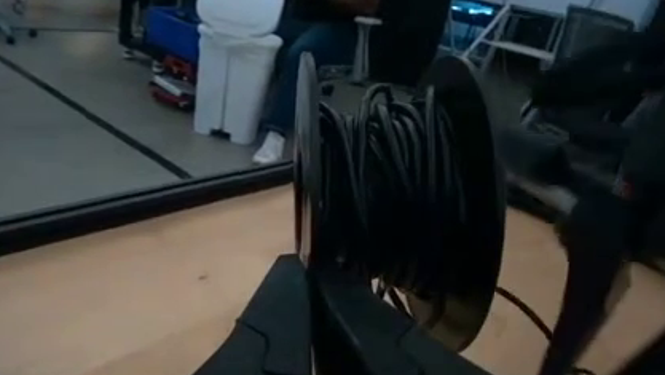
1. Is distance camera to the surface at (212, 56) smaller than 4.6 metres?
(A) No
(B) Yes
(B) Yes
2. Which one is less deep in the scene, the surface at (479, 21) or the round black puck near (393, 200)?
(A) the surface at (479, 21)
(B) the round black puck near (393, 200)
(B) the round black puck near (393, 200)
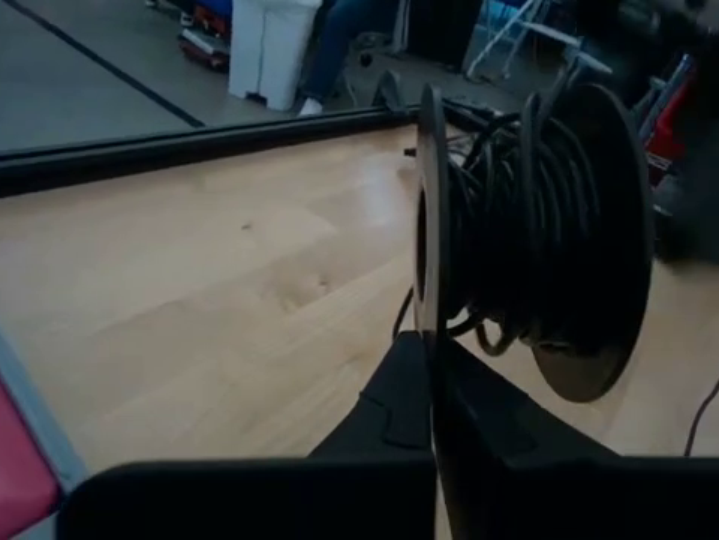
3. Is distance camera to the black spool near (539, 230) smaller than 0.07 metres?
(A) Yes
(B) No
(B) No
4. Which one is less deep in the scene, the surface at (244, 113) or the surface at (167, 123)?
(A) the surface at (167, 123)
(B) the surface at (244, 113)
(A) the surface at (167, 123)
